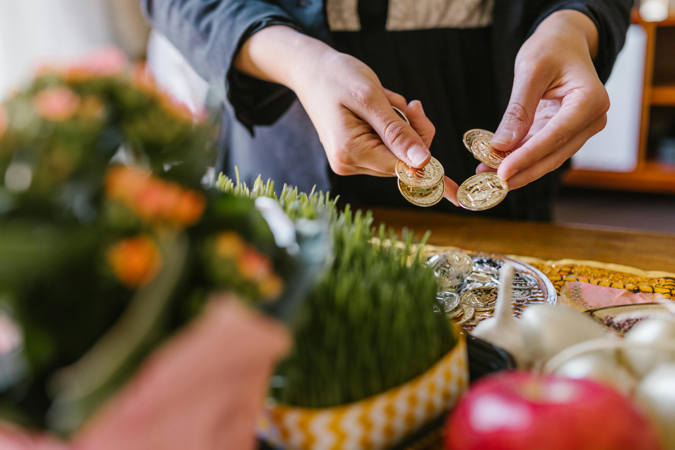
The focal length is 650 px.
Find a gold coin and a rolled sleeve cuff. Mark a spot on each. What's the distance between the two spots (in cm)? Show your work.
Gold coin: pixel (482, 191), depth ~ 50.0 cm
Rolled sleeve cuff: pixel (256, 90), depth ~ 59.9 cm
Difference across the image ~ 21.1 cm
Depth difference = 59.9 - 50.0 = 9.9 cm
Total distance = sqrt(difference across the image**2 + depth difference**2) = sqrt(21.1**2 + 9.9**2) = 23.3 cm
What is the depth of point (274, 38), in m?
0.52
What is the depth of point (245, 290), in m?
0.24
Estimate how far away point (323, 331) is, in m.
0.29
